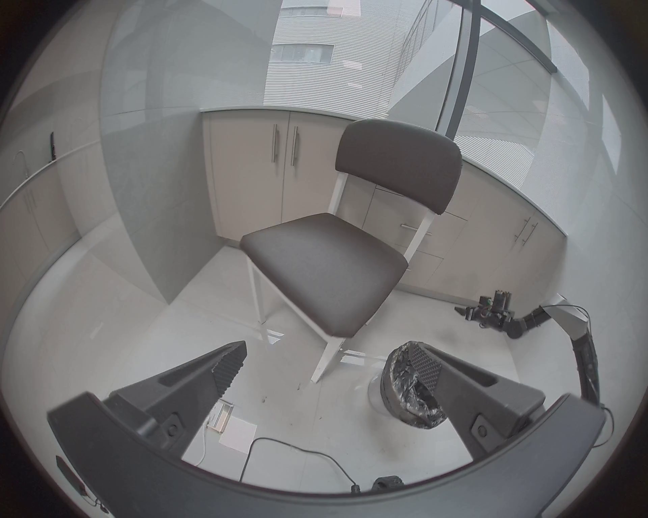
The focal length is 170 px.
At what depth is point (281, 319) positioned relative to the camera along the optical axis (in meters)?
0.76

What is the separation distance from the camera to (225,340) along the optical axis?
62.6 centimetres

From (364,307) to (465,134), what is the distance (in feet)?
4.00

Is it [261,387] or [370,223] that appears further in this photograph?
[370,223]

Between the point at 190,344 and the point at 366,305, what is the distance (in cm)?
71.6

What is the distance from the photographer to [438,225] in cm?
68.0

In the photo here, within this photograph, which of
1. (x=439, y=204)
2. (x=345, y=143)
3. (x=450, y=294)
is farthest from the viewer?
(x=450, y=294)

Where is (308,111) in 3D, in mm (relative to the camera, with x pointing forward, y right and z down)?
(499, -51, -516)

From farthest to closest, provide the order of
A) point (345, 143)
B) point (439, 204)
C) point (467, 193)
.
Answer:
point (467, 193) > point (345, 143) > point (439, 204)

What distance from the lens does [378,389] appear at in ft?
1.70

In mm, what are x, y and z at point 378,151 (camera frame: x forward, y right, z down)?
(457, 163, -321)

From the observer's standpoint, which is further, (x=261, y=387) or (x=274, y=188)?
(x=274, y=188)

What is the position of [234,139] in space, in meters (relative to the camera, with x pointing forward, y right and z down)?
(0.592, -0.371, -0.500)

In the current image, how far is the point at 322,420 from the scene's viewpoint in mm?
469

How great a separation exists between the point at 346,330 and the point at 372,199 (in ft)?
1.81

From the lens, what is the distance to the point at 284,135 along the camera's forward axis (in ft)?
1.87

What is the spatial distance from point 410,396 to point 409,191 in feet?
1.85

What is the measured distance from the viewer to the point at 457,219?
643 millimetres

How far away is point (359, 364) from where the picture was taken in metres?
0.65

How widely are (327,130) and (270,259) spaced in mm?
507

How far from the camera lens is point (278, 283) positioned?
360mm

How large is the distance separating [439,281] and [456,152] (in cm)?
73.4

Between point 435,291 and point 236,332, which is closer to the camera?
point 236,332
